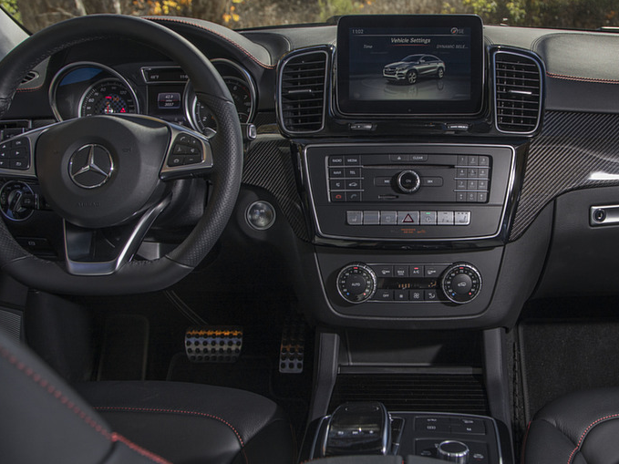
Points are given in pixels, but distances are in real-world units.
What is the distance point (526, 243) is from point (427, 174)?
0.41 m

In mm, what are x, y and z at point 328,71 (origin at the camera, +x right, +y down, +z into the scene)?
(57, -479, 2227)

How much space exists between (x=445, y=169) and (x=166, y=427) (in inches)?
41.7

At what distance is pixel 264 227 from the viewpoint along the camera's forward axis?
2463 millimetres

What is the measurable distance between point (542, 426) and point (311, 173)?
0.98 metres

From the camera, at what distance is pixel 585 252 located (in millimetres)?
2419

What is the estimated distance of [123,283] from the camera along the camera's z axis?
198 cm

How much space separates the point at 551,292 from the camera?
8.53 ft

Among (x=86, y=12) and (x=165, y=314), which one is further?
(x=86, y=12)

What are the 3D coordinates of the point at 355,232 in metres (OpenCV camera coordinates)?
(0.14, 0.00, 2.28)

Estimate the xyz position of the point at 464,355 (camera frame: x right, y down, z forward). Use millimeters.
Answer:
(516, 410, 2487)

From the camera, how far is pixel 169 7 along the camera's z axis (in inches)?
219

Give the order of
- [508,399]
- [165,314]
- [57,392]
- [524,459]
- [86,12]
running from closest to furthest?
[57,392], [524,459], [508,399], [165,314], [86,12]

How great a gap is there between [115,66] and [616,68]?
1622mm

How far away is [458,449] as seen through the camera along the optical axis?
1.86 m

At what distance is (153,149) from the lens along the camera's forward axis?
200cm

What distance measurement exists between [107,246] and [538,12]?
2059 millimetres

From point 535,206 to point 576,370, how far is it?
36.9 inches

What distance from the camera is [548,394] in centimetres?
285

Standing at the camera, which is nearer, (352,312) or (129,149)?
(129,149)

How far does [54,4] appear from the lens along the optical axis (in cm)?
419

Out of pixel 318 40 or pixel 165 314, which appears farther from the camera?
pixel 165 314

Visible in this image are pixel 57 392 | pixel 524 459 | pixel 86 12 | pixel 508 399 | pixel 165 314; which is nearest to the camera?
pixel 57 392
